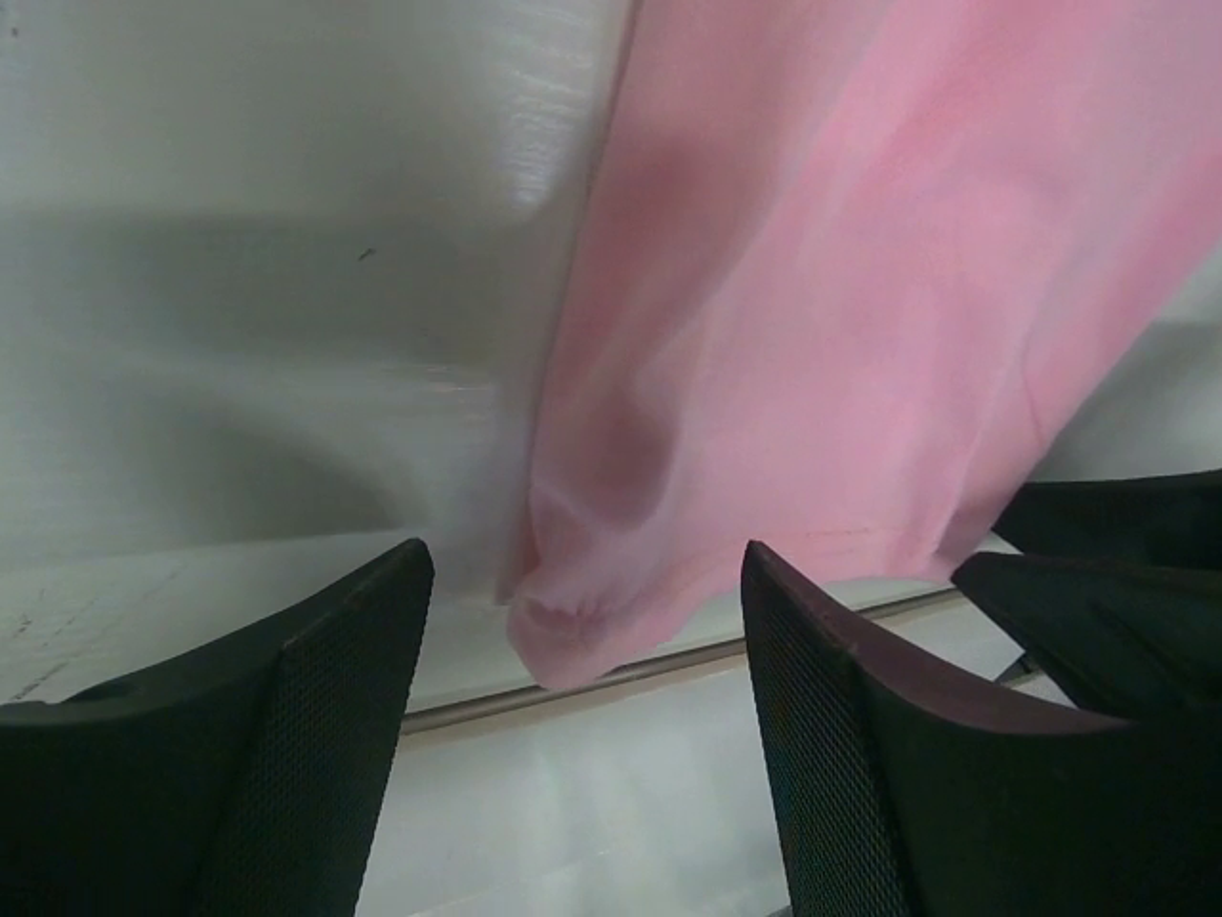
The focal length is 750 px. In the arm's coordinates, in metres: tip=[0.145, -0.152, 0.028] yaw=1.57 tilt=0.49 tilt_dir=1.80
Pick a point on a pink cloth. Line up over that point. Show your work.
Pink cloth: at (884, 228)
Going straight down, the gripper lands at: (578, 546)
Error right in the picture ≈ 0.077 m
Error up in the picture ≈ 0.045 m
Picture right, in the arm's axes = (cos(yaw), sin(yaw)) = (cos(1.57), sin(1.57)) = (0.001, 1.000)
Picture up, in the arm's axes = (-sin(yaw), cos(yaw)) = (-1.000, 0.001)
Move = error right × picture right + error up × picture up = 0.077 × (0.001, 1.000) + 0.045 × (-1.000, 0.001) = (-0.045, 0.077) m
Target = tip + move = (0.145, -0.152) + (-0.045, 0.077) = (0.100, -0.075) m
Length of the move = √((-0.045)² + 0.077²) = 0.089 m
Already lined up (within 0.02 m)? 0.089 ≥ 0.02, so no
